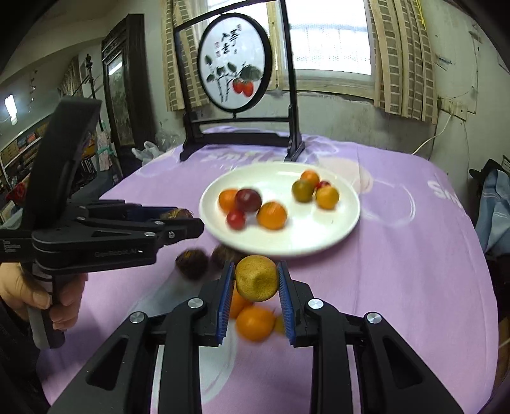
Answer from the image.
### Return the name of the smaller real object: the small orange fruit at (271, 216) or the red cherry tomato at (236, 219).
the red cherry tomato

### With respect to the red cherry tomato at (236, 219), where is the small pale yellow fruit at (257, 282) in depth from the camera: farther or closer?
closer

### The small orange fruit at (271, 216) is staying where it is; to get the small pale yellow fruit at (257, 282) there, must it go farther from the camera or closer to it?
farther

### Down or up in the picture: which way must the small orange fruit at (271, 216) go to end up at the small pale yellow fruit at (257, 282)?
down

